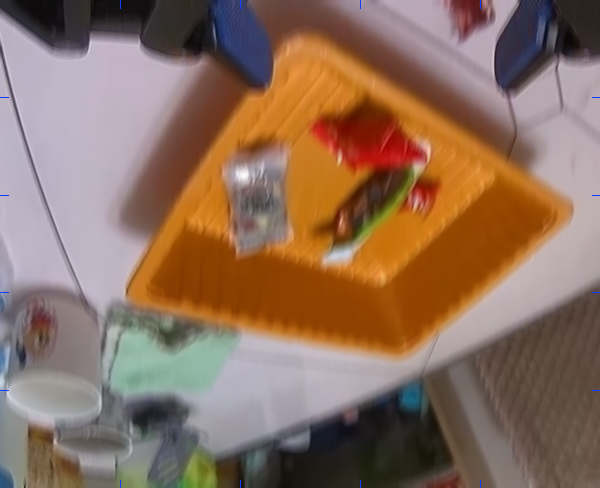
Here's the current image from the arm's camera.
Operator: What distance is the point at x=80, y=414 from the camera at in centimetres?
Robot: 41.4
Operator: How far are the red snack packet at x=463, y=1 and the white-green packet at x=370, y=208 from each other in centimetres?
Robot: 16.3
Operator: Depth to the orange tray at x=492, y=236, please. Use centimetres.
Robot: 41.5
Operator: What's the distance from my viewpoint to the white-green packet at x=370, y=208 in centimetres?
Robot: 38.1
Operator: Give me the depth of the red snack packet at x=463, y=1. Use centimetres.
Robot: 28.0
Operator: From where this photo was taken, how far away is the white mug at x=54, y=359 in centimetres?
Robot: 36.9
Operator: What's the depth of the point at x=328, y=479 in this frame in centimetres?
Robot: 144.3
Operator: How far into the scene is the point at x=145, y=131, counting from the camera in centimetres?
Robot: 32.7
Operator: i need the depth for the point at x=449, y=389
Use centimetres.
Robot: 135.3
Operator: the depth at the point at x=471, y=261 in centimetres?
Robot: 42.8
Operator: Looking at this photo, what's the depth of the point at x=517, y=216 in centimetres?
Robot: 39.8
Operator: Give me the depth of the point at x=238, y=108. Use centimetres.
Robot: 25.2
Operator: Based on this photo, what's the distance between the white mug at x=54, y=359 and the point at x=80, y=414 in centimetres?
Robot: 7.4
